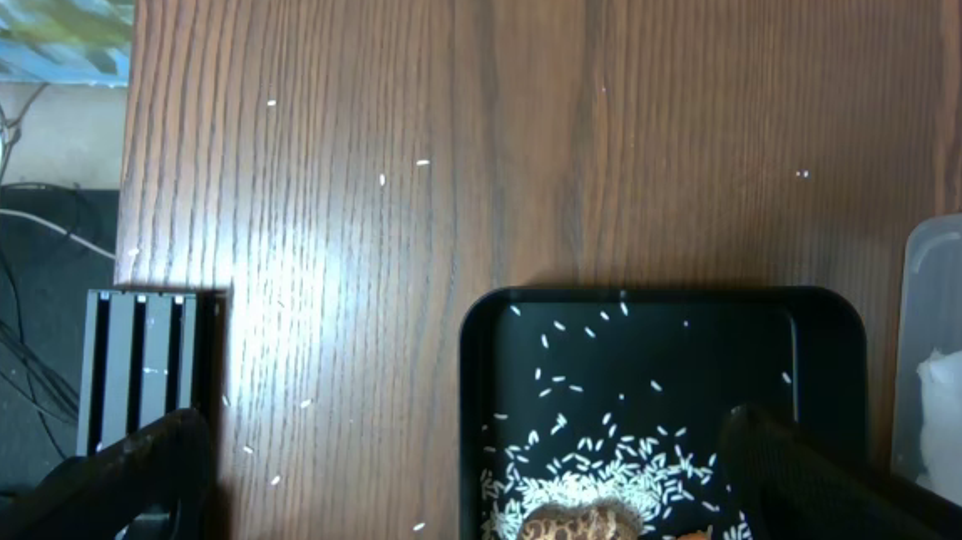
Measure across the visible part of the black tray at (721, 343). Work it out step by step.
Real size: about 18.9 cm
Edge pixels: (460, 414), (865, 414)
Size in pixels = 865 - 460 = 405 px
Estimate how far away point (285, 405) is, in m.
0.296
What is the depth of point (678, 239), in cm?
29.2
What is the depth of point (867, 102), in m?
0.291
